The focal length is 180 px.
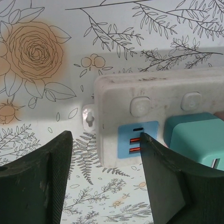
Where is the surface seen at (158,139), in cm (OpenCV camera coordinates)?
(3.9, 2.4, 15.7)

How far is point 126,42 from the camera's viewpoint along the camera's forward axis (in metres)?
0.143

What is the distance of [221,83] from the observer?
0.475ft

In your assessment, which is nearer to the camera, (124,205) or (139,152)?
(139,152)

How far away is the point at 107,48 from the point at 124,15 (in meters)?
0.026

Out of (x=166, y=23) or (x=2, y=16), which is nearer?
(x=2, y=16)

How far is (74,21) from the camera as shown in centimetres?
12.8

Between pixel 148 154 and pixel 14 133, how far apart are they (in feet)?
0.382

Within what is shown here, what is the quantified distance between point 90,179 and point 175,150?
4.26 inches

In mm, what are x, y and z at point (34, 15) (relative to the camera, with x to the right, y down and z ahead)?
(-53, -65, 121)

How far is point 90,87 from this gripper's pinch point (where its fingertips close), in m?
0.042

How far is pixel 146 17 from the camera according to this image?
13.8 cm

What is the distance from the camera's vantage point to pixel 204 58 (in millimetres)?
166

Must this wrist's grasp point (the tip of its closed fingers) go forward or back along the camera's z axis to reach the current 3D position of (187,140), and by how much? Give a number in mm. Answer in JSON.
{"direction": "back", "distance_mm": 26}

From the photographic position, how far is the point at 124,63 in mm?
151

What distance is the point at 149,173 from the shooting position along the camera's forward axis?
11.5cm

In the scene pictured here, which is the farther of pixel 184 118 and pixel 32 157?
pixel 184 118

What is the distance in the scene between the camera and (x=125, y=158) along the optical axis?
0.519 feet

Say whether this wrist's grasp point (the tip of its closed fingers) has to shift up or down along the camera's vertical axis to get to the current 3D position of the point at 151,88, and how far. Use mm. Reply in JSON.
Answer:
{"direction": "up", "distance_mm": 36}

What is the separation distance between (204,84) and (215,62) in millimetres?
45

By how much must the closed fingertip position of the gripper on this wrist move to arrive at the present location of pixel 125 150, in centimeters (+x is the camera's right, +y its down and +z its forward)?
(1.7, 1.3, 0.5)

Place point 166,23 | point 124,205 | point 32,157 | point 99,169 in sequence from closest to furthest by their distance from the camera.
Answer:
point 32,157 → point 166,23 → point 99,169 → point 124,205

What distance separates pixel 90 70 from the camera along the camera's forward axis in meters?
0.147

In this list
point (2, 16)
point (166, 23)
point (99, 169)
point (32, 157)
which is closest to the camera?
point (32, 157)

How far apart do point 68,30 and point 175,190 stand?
121 mm

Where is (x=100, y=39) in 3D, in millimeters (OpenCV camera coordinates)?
(-8, -55, 138)

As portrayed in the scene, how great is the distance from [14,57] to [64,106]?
53 mm
